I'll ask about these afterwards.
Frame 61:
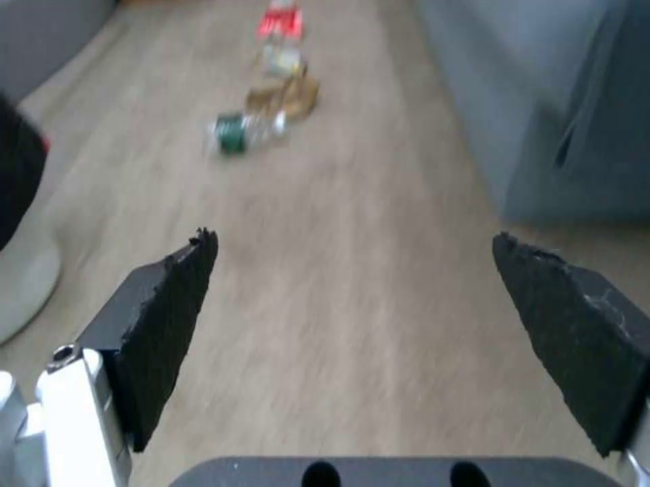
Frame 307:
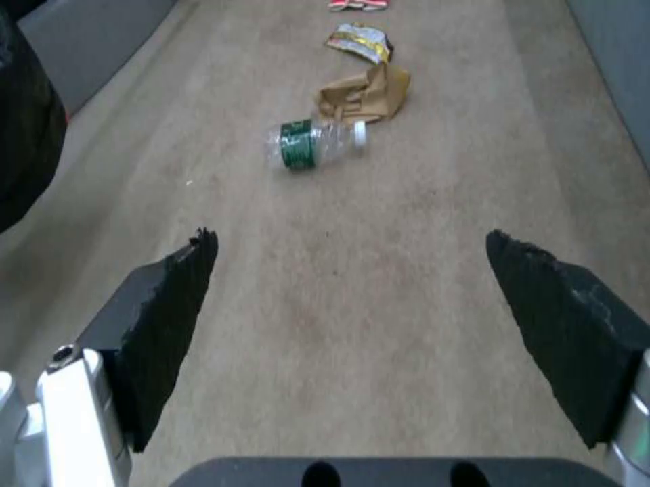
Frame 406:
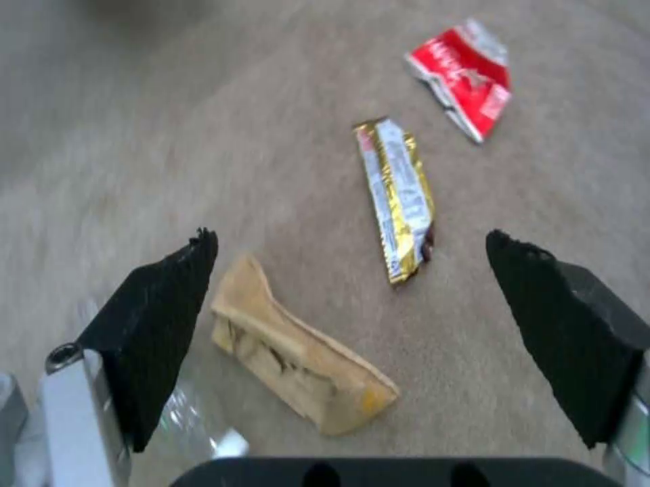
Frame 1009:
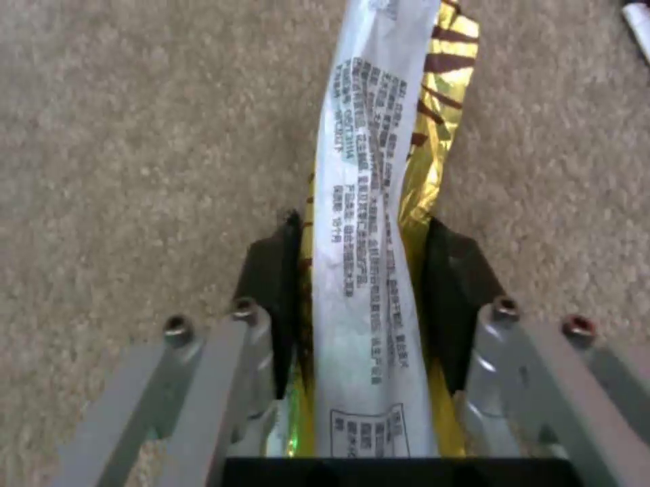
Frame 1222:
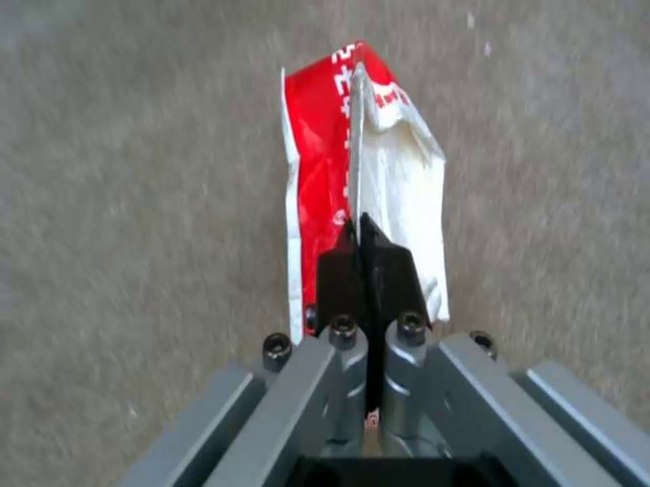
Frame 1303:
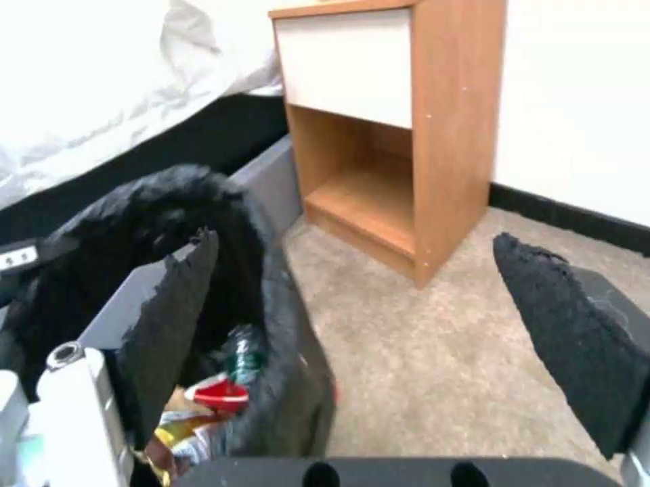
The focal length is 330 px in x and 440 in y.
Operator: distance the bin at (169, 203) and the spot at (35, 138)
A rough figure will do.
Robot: 38 centimeters.
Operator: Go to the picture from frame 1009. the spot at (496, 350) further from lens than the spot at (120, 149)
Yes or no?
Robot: No.
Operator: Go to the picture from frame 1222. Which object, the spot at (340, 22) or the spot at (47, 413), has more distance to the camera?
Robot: The spot at (340, 22).
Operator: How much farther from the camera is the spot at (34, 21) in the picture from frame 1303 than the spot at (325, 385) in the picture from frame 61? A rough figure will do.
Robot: 9 centimeters.
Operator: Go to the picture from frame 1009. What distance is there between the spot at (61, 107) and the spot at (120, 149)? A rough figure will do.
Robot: 3 centimeters.
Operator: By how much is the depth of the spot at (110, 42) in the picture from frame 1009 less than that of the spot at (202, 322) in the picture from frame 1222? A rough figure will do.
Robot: 8 centimeters.
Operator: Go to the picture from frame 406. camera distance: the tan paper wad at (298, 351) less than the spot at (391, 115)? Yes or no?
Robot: Yes.
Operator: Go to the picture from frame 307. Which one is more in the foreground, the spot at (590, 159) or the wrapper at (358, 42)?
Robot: The spot at (590, 159).
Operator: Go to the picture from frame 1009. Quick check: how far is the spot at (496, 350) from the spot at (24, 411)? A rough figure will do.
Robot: 16 centimeters.
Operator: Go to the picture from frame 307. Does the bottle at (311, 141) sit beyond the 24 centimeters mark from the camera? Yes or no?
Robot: Yes.
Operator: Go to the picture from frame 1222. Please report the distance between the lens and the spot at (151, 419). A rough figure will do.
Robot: 19 centimeters.
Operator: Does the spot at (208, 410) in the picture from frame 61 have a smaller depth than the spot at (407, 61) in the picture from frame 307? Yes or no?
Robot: Yes.
